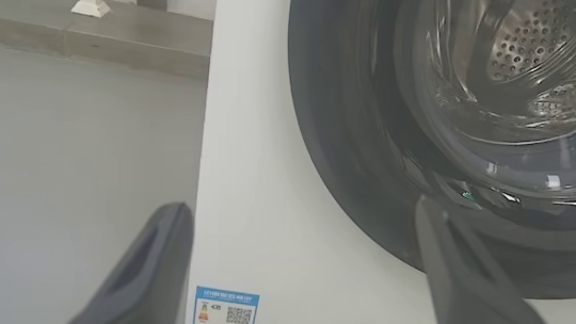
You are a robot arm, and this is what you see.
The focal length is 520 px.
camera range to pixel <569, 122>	49 cm.
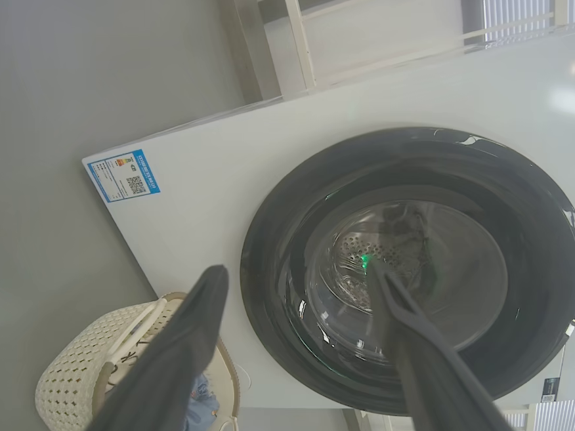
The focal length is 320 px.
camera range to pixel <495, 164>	36 cm.
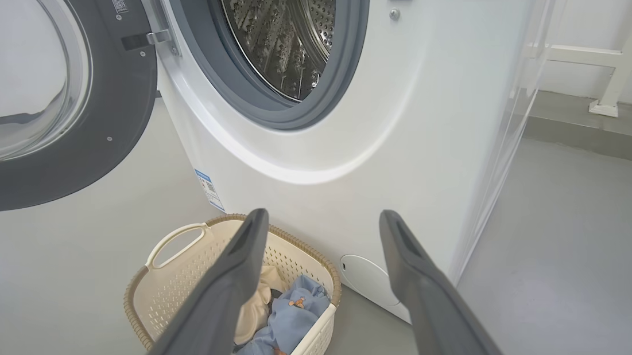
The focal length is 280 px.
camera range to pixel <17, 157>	40 cm.
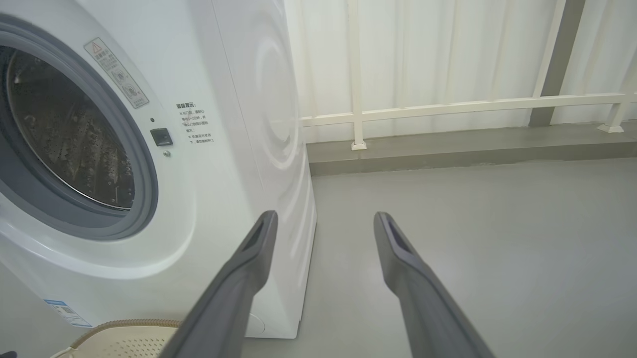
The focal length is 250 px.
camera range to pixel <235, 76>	30 cm.
